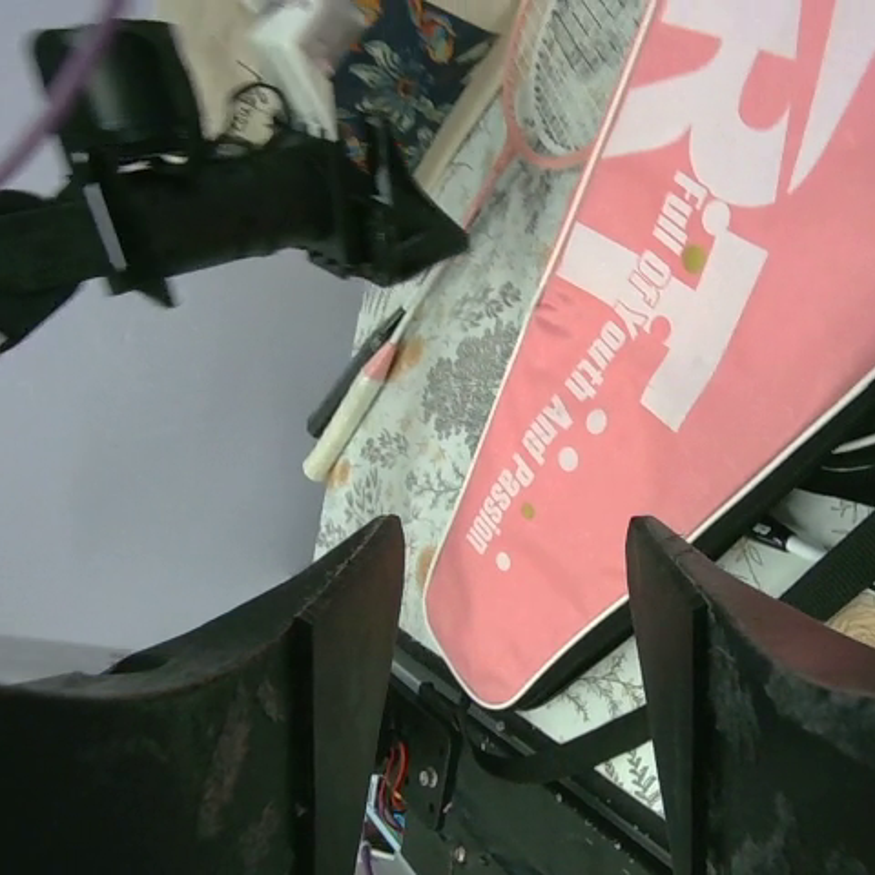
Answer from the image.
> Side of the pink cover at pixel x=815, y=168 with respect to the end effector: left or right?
From what I can see, right.
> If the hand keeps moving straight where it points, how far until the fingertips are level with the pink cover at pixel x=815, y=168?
Estimated 6.1 in.
